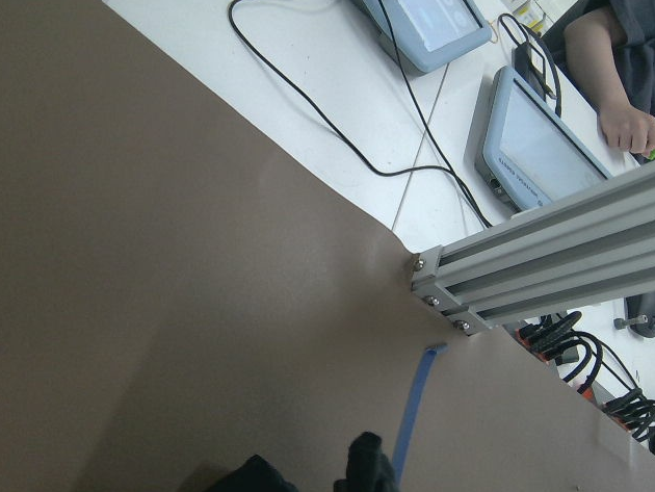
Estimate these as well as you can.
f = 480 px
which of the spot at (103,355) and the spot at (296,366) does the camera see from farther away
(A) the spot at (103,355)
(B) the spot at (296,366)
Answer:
(B)
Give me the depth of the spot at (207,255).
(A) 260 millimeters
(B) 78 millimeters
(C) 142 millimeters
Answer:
(A)
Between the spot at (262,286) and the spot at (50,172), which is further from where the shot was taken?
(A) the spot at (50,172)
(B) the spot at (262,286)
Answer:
(B)
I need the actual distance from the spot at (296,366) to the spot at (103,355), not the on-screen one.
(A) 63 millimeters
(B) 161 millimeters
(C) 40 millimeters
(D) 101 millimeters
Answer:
(D)
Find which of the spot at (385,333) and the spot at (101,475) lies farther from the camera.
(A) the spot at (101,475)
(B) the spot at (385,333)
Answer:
(B)
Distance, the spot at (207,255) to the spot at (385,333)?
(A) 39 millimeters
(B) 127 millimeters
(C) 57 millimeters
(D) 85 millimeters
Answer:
(B)
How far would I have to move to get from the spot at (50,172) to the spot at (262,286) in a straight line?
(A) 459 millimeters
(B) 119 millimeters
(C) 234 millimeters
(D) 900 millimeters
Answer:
(B)
